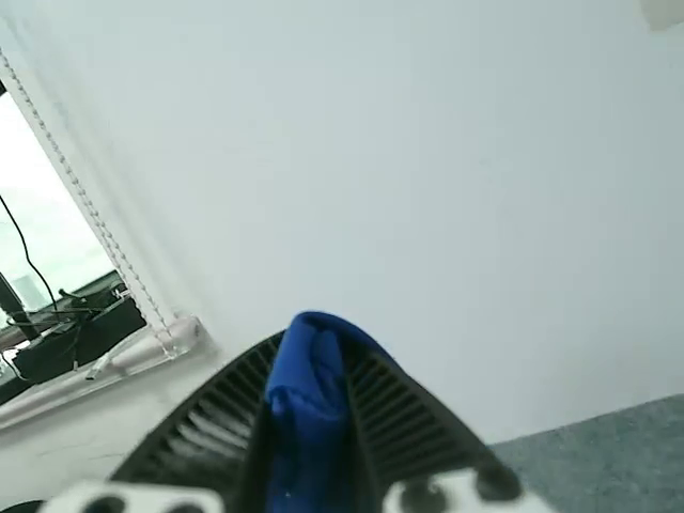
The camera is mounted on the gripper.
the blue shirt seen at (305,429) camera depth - 4 inches
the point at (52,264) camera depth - 32 inches
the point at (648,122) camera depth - 17 inches
